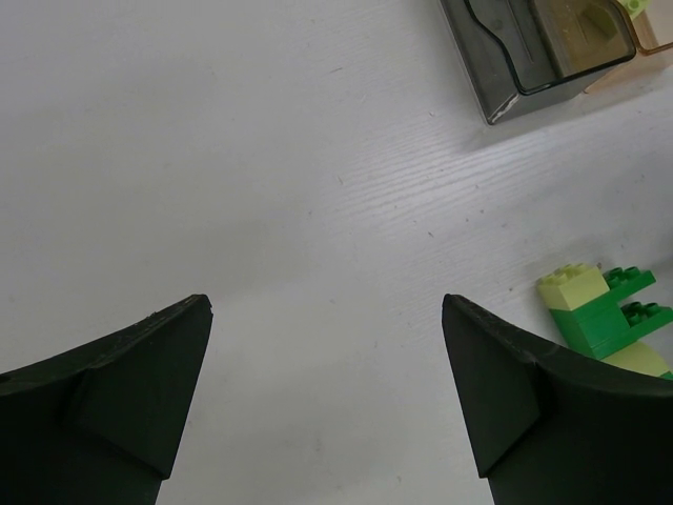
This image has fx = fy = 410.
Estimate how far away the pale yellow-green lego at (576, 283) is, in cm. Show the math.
Physical size ≈ 4.2 cm
Opposite edges: (544, 301), (599, 271)
Apparent size = √((599 - 544)² + (301 - 271)²) = 63 px
Distance = focal length · physical size / apparent size = 410 · 4.2 / 63 = 27.3 cm
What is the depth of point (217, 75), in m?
0.319
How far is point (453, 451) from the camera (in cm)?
30.2
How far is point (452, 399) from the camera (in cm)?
30.5
